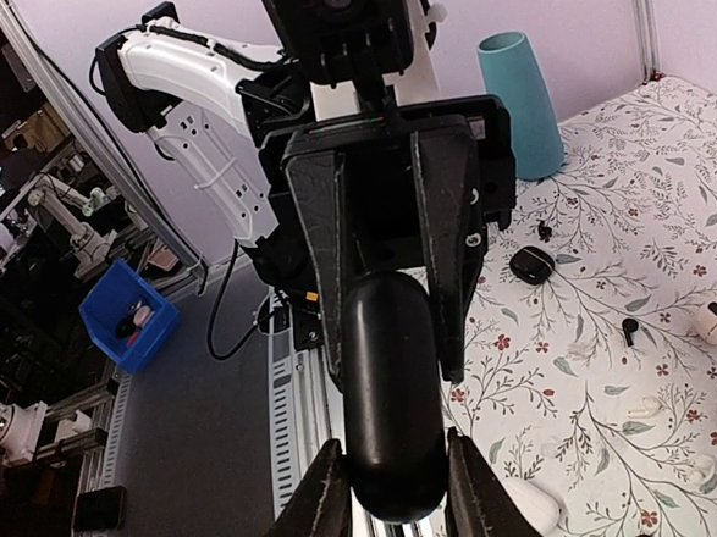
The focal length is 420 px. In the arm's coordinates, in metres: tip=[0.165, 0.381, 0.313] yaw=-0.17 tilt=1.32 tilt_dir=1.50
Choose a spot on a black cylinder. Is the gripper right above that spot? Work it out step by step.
Black cylinder: at (397, 460)
Going straight down, the gripper lands at: (397, 454)
Error right in the picture ≈ 0.005 m
Error up in the picture ≈ -0.006 m
Picture right, in the arm's axes = (cos(yaw), sin(yaw)) = (cos(-0.17), sin(-0.17)) = (0.986, -0.169)
Picture up, in the arm's axes = (-sin(yaw), cos(yaw)) = (0.169, 0.986)
Move = error right × picture right + error up × picture up = 0.005 × (0.986, -0.169) + (-0.006) × (0.169, 0.986) = (0.004, -0.007) m
New position = tip + move = (0.165, 0.381) + (0.004, -0.007) = (0.169, 0.374) m
Distance to move = √(0.004² + (-0.007)²) = 0.008 m
Lined up (within 0.02 m)? 0.008 < 0.02, so yes
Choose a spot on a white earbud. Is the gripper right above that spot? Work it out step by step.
White earbud: at (652, 405)
Going straight down, the gripper lands at: (397, 454)
Error right in the picture ≈ 0.137 m
Error up in the picture ≈ 0.100 m
Picture right, in the arm's axes = (cos(yaw), sin(yaw)) = (cos(-0.17), sin(-0.17)) = (0.986, -0.169)
Picture up, in the arm's axes = (-sin(yaw), cos(yaw)) = (0.169, 0.986)
Move = error right × picture right + error up × picture up = 0.137 × (0.986, -0.169) + 0.100 × (0.169, 0.986) = (0.152, 0.075) m
New position = tip + move = (0.165, 0.381) + (0.152, 0.075) = (0.317, 0.456) m
Distance to move = √(0.152² + 0.075²) = 0.169 m
Lined up (within 0.02 m)? 0.169 ≥ 0.02, so no
